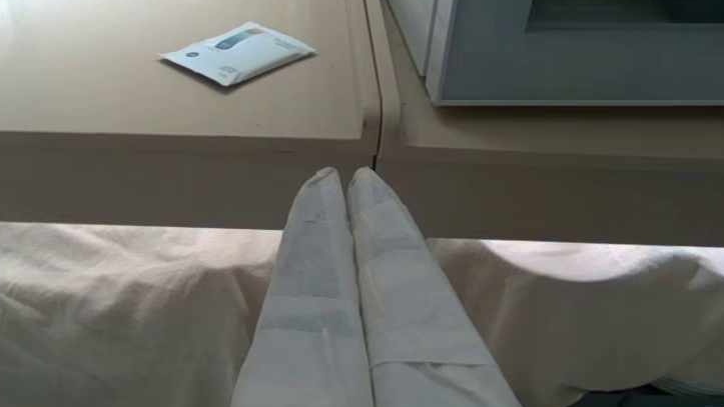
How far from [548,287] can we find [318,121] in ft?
1.344

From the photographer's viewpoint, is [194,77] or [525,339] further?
[525,339]

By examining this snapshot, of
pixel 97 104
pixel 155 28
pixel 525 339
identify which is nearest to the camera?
pixel 97 104

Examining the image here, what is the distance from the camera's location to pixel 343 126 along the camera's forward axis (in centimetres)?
55.0

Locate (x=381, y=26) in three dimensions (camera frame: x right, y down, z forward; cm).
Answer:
(1.6, -17.6, 66.3)

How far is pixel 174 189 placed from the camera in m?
0.554

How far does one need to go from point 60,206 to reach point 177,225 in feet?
0.344

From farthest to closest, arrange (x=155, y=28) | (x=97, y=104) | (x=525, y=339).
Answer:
(x=525, y=339) → (x=155, y=28) → (x=97, y=104)

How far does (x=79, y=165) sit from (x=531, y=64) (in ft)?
1.261

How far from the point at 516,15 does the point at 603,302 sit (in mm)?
442

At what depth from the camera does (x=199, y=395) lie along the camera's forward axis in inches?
32.29

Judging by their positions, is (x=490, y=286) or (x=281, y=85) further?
(x=490, y=286)

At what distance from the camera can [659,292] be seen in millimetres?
841

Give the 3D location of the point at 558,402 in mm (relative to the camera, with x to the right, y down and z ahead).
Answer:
(262, 271, 908)

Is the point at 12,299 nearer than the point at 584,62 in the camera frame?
No

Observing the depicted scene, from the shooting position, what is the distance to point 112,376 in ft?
2.681

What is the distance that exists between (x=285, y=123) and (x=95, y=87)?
18.2 centimetres

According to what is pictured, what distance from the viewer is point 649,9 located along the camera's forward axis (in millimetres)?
636

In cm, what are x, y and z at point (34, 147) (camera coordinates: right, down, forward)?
(-27.3, -4.7, 51.6)

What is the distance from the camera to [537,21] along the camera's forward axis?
54.3cm

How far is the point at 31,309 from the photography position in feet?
2.594

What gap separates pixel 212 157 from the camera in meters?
0.536

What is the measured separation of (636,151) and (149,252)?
1.893ft
